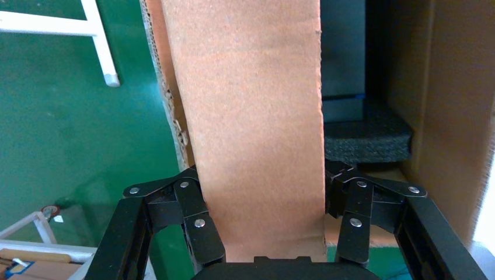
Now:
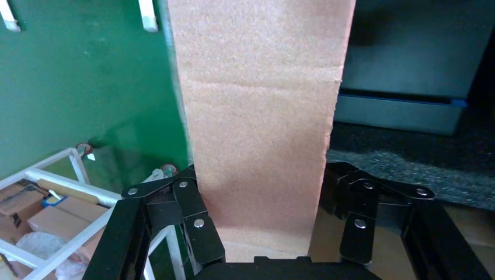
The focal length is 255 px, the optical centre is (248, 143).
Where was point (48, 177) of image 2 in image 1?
[12, 245]
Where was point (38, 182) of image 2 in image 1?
[1, 252]
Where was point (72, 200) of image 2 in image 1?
[40, 265]
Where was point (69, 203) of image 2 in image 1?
[37, 269]
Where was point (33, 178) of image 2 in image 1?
out of view
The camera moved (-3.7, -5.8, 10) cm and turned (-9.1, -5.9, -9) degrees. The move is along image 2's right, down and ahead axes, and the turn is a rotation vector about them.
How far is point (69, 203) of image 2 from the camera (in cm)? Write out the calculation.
Same point in image 1: (37, 269)
Lens distortion: small
Without the rotation = (37, 269) rotated by (9.1, 5.9, 9) degrees = (75, 187)
Disparity in y = 187 - 203 = -16 px
Pixels from centre = 187 - 143 = 44 px
Depth = (focal length · move down - pixels from centre · move ahead) / disparity = (255 · (-5.8) - 44 · 10) / (-16) = (-1479 - 440) / (-16) = -1919 / (-16) = 119.9 cm
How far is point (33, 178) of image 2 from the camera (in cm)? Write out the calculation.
Same point in image 1: out of view, so can't triangulate
Depth by eye ≈ 134.5 cm
